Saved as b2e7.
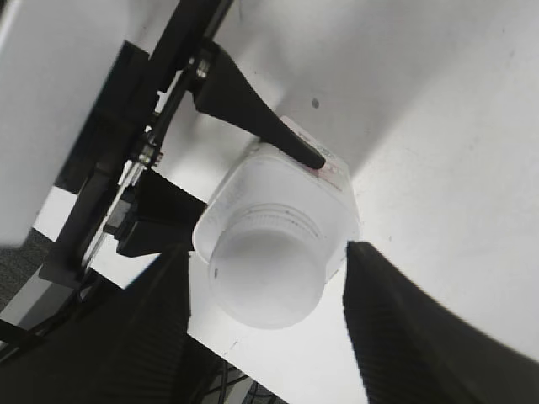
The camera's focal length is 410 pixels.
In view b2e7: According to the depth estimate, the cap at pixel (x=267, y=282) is 13.2 cm from the camera.
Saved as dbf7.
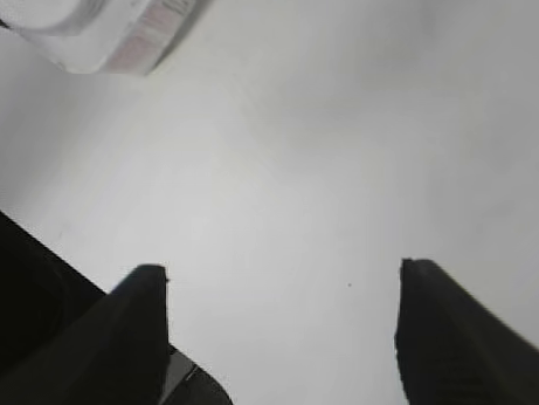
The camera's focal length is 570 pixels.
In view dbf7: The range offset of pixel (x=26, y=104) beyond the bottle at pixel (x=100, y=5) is 12.5 cm.
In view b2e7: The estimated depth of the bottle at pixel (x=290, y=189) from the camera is 15.2 cm.
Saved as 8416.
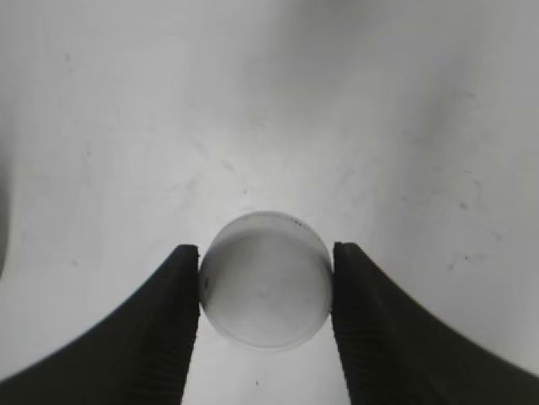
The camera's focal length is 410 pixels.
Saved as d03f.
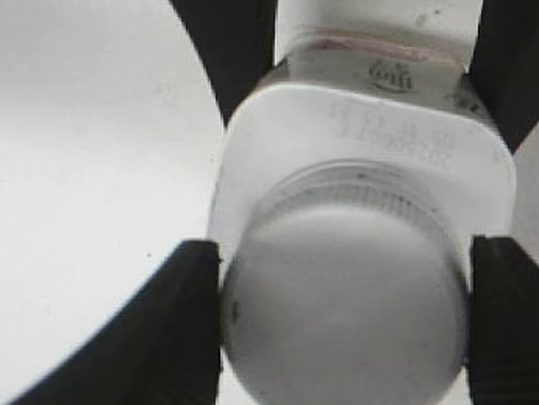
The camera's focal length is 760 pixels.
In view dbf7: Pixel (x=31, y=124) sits 33.1 cm from the camera.
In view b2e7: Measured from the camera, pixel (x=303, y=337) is 28.4 cm away.
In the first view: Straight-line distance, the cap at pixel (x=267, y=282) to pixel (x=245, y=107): 7.2 cm.
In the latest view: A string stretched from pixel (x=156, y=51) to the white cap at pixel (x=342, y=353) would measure 14.8 cm.
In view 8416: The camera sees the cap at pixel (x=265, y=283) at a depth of 10.9 cm.
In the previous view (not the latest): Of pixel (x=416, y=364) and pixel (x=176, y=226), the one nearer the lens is pixel (x=416, y=364).
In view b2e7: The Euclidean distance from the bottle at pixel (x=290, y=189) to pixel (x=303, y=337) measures 16.7 cm.
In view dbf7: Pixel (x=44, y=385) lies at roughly 7.8 cm from the camera.
